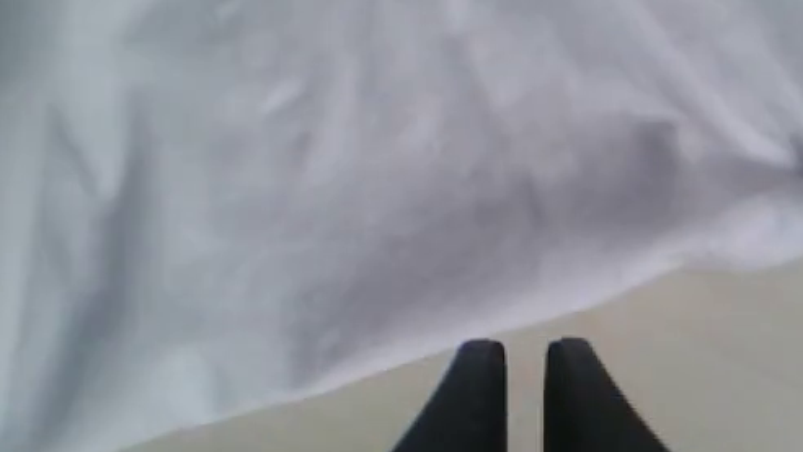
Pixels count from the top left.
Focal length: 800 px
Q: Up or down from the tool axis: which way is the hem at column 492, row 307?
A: down
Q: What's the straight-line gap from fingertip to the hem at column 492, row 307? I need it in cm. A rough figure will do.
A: 11 centimetres
